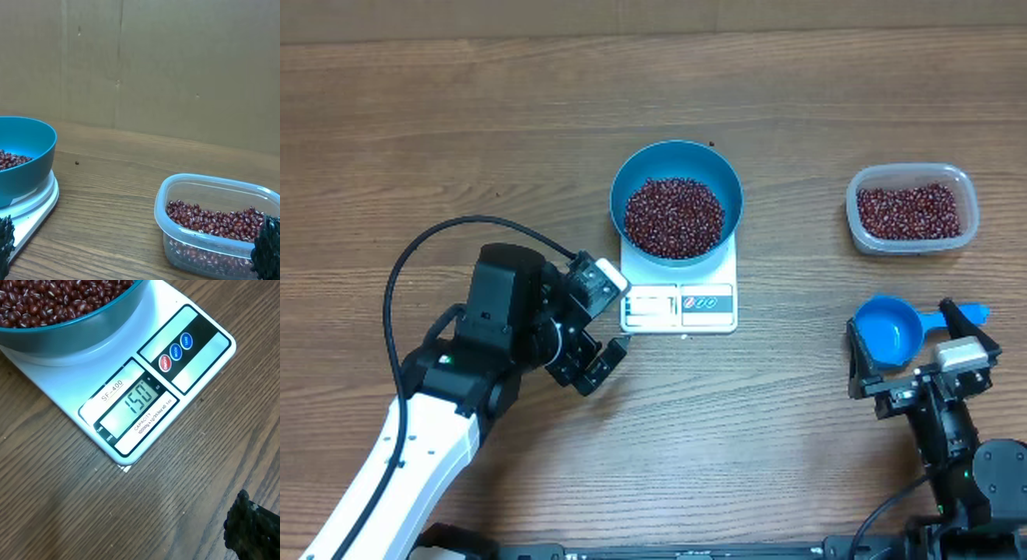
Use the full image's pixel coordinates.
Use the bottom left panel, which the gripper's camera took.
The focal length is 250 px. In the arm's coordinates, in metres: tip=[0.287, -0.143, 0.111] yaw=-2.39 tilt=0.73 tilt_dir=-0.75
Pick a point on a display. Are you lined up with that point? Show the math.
Display: pixel (137, 399)
Going straight down, the gripper lands at: (120, 499)
Offset right in the image ≈ 0.014 m
Offset up in the image ≈ 0.081 m
Image right, in the arm's axes = (cos(yaw), sin(yaw)) = (cos(-2.39), sin(-2.39)) = (-0.731, -0.683)
Image up, in the arm's axes = (-sin(yaw), cos(yaw)) = (0.683, -0.731)
Move = offset right × image right + offset up × image up = 0.014 × (-0.731, -0.683) + 0.081 × (0.683, -0.731) = (0.045, -0.069) m
New position = tip + move = (0.287, -0.143) + (0.045, -0.069) = (0.332, -0.212) m
Distance to move = √(0.045² + (-0.069)²) = 0.082 m
Lined up (within 0.02 m)? 0.082 ≥ 0.02, so no
